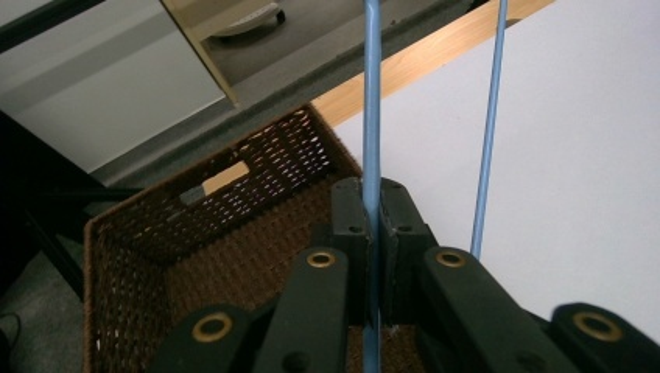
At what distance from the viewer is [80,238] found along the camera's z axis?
1177mm

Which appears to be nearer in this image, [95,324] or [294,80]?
[95,324]

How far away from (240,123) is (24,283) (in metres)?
0.979

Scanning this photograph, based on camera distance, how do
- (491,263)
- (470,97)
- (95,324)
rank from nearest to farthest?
(95,324) < (491,263) < (470,97)

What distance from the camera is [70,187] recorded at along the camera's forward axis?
116.9cm

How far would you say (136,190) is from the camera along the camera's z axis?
123.3 centimetres

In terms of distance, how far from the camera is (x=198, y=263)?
0.412m

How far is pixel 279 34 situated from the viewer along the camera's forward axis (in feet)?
5.703

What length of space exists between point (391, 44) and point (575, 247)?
4.555ft

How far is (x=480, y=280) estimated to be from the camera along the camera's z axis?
64mm

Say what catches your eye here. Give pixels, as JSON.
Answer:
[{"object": "wire", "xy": [371, 94]}]

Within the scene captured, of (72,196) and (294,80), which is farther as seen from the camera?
(294,80)

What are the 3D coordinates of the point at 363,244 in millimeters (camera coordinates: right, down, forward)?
(7, 13, 77)

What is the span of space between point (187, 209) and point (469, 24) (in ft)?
1.702

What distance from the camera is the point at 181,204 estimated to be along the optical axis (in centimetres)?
37.1

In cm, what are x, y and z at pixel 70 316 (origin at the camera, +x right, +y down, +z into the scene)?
(-84.0, 42.0, 108.4)

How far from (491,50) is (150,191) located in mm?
489

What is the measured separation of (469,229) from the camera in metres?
0.360
